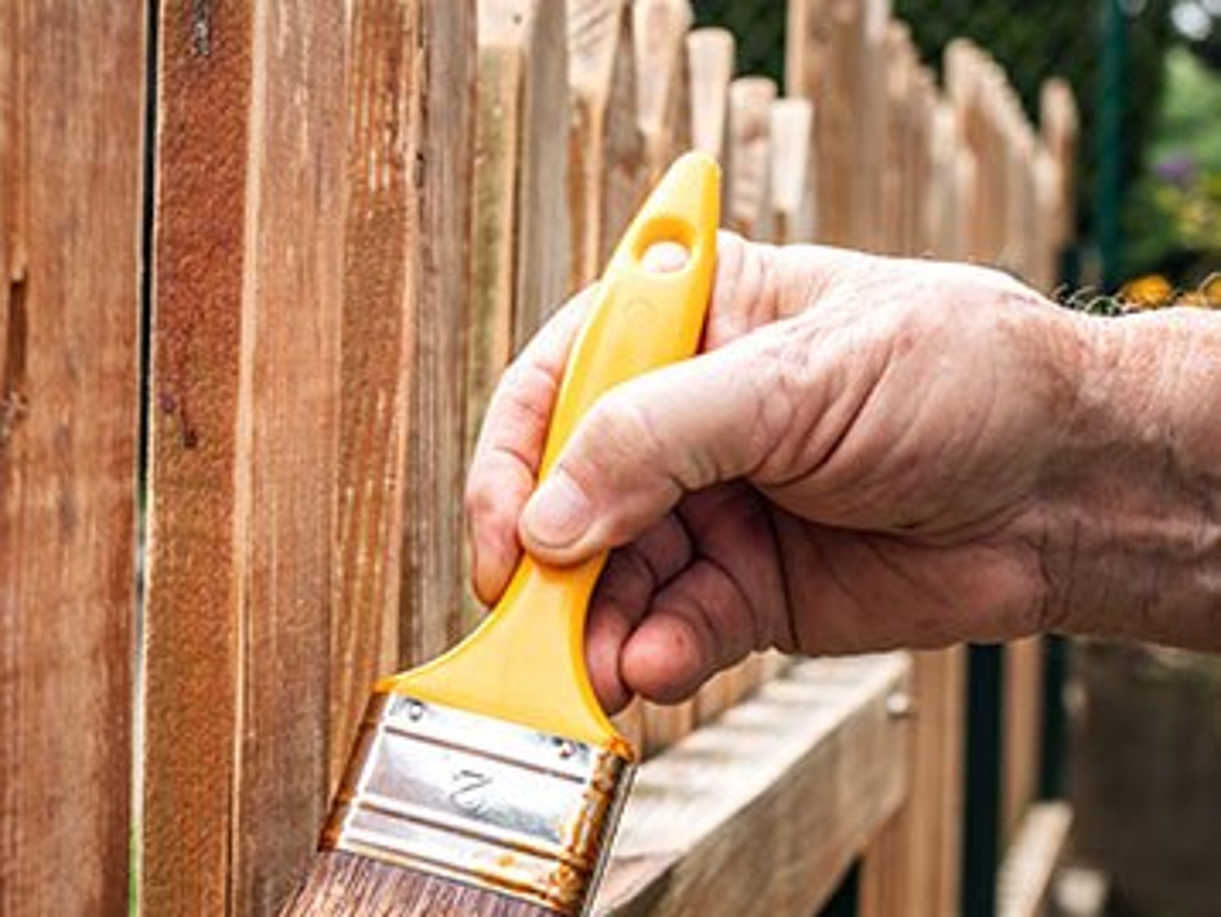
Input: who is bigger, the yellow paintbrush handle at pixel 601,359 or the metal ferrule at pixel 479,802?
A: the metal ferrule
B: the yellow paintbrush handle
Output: B
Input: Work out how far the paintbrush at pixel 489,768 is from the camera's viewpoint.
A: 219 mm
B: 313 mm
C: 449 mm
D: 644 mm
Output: D
